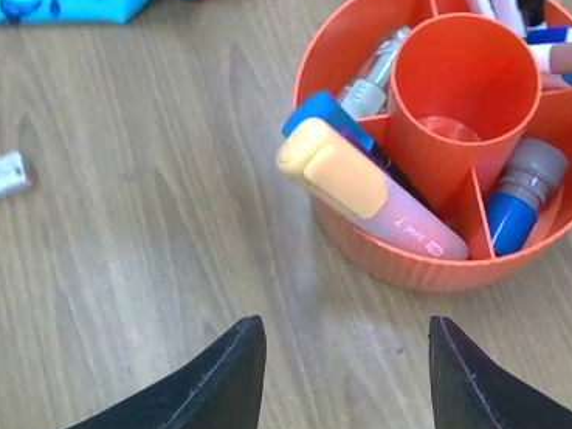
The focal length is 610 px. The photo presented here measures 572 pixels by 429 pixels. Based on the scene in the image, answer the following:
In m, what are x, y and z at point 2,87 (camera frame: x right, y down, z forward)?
(-0.176, -0.079, 0.413)

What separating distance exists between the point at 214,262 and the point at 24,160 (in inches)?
5.20

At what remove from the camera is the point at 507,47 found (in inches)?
10.07

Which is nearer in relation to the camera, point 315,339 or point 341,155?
point 341,155

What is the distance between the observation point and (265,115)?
0.387 meters

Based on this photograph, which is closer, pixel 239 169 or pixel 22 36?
pixel 239 169

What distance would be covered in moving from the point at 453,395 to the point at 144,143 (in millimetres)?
320

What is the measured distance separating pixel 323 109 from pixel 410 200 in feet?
0.170

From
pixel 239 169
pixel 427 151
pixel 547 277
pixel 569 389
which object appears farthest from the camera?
pixel 239 169

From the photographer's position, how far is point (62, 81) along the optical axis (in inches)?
16.12

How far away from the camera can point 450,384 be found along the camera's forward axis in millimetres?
104

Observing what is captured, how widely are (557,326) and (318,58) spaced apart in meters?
0.196

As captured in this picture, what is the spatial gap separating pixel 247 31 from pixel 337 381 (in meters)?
0.229

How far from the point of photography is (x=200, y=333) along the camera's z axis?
13.69 inches

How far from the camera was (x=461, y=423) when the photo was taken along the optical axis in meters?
0.091

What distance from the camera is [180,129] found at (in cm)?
39.0

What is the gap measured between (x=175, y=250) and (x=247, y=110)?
0.097 metres

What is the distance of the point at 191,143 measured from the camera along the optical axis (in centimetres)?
38.6

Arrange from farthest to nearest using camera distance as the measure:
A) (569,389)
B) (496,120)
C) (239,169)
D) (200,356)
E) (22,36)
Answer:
1. (22,36)
2. (239,169)
3. (569,389)
4. (496,120)
5. (200,356)

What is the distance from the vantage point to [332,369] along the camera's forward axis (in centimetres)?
33.3

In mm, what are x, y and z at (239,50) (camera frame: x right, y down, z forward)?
(-28, -105, 403)

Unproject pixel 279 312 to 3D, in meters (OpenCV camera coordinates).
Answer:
(-0.003, 0.055, 0.346)

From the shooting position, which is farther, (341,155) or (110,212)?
(110,212)
